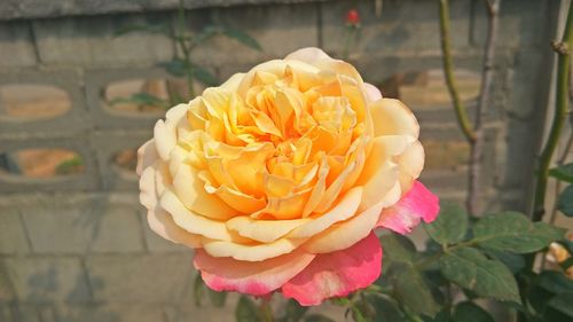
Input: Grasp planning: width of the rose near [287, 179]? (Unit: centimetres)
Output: The rose near [287, 179] is approximately 10.3 centimetres in width.
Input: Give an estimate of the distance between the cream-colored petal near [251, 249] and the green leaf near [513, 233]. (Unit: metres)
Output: The straight-line distance between the cream-colored petal near [251, 249] and the green leaf near [513, 233] is 0.157 metres.
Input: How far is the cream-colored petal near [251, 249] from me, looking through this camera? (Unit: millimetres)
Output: The cream-colored petal near [251, 249] is at a depth of 288 millimetres.
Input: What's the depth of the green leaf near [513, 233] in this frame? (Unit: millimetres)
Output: From the viewpoint of this photo, the green leaf near [513, 233] is 388 millimetres away.
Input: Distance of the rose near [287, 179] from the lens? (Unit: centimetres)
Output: Relative to the camera, the rose near [287, 179] sits at a depth of 29.0 centimetres.
